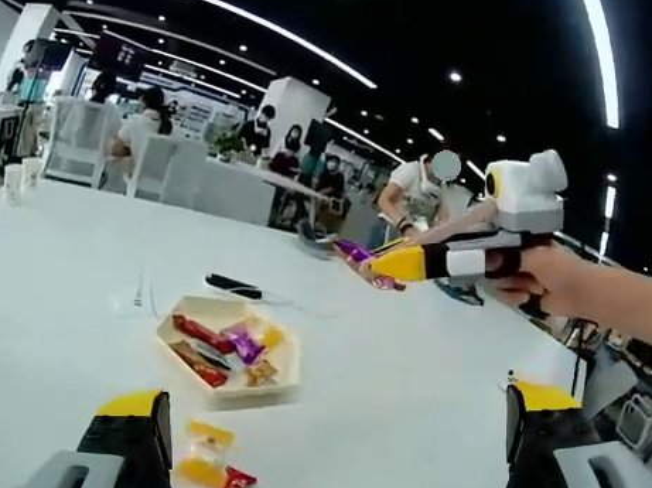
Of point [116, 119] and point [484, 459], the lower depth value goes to point [484, 459].
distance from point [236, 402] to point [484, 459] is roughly 0.392 m
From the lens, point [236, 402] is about 0.320 m away.
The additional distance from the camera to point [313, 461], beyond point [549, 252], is 0.064 m.
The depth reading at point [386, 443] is 0.335 m.
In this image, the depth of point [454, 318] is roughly 0.991 m.
